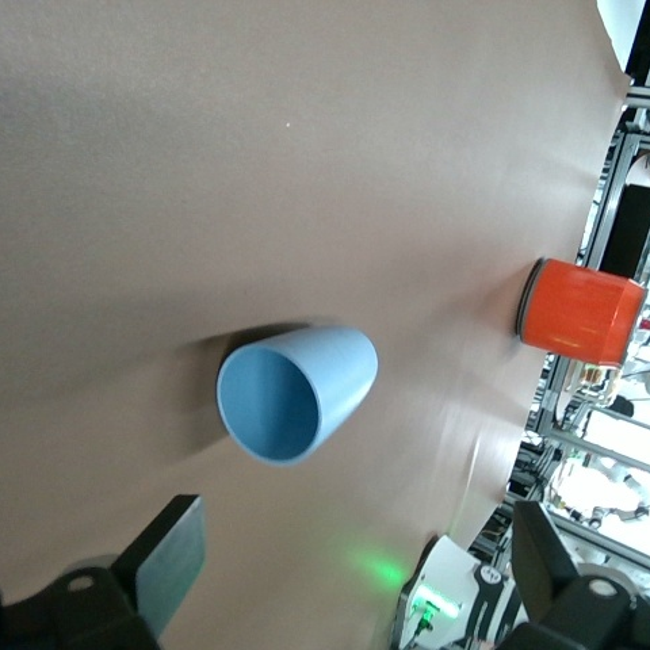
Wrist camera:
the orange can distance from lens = 0.95 m.
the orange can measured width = 0.20 m.
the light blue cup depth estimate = 0.38 m.
